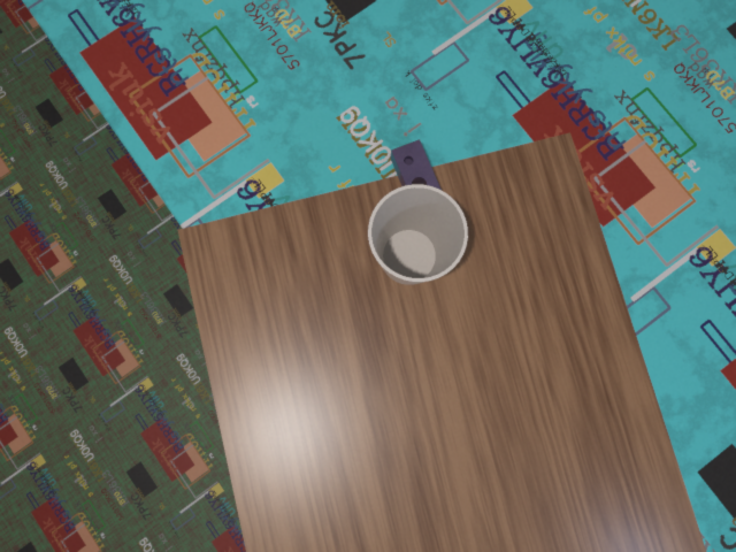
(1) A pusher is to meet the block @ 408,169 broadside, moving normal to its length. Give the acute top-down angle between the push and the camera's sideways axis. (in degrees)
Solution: 22
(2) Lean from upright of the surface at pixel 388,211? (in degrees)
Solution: 7
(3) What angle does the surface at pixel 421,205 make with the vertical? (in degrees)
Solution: 7
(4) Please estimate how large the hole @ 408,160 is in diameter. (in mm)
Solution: 10
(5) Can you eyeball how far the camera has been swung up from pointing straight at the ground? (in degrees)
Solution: 9
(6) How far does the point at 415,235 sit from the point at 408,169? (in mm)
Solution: 70
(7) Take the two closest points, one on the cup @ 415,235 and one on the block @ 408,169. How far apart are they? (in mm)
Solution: 20
